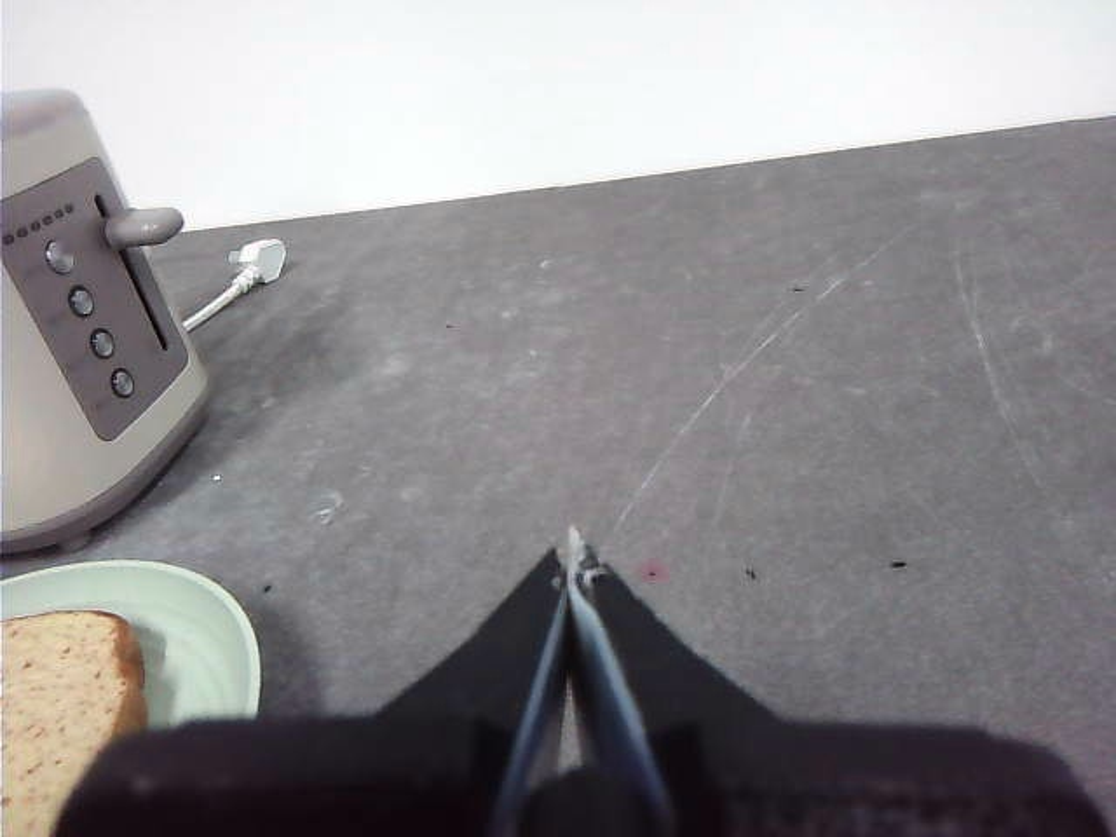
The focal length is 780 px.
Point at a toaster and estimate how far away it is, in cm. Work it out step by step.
Location: (107, 384)
Edges: (103, 149), (103, 520)
Span in pixels = 520 - 149 = 371 px
Actual span ≈ 17.5 cm
Distance from the camera = focal length × actual span / span in pixels = 780 × 17.5 / 371 = 36.8 cm
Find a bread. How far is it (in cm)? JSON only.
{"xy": [72, 696], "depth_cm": 26.4}
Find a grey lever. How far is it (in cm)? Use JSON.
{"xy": [136, 227], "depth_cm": 36.3}
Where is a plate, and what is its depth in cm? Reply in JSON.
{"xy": [196, 635], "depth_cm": 29.5}
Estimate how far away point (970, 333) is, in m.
0.420
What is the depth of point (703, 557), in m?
0.307
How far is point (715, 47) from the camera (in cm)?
69.8
